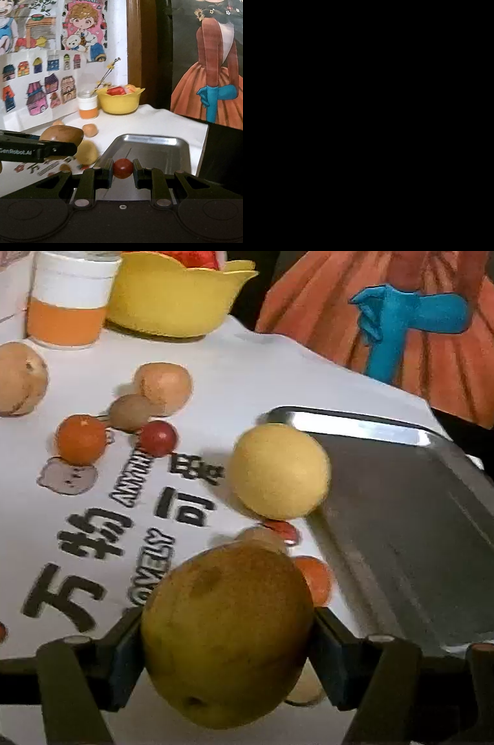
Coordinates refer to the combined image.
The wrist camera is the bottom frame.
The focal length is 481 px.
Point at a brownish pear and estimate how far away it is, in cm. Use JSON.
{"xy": [227, 632], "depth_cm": 11.8}
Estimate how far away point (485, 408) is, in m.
0.97
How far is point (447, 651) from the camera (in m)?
0.23
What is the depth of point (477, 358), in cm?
90.3
